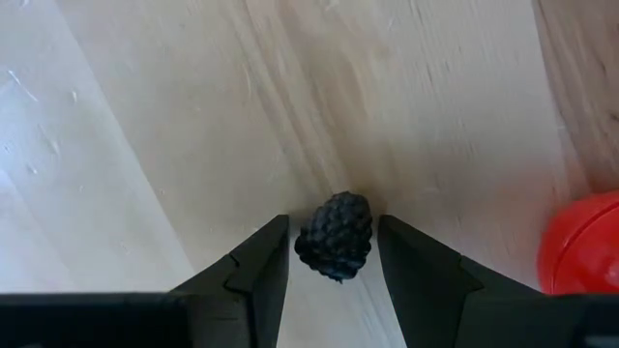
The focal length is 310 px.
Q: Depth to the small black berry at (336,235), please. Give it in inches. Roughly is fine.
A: 4
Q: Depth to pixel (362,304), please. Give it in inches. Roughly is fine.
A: 5
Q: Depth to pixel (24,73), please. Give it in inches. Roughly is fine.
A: 4
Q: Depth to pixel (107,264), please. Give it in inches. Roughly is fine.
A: 5
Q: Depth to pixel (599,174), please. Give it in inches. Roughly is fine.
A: 4
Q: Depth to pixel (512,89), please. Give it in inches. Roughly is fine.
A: 4
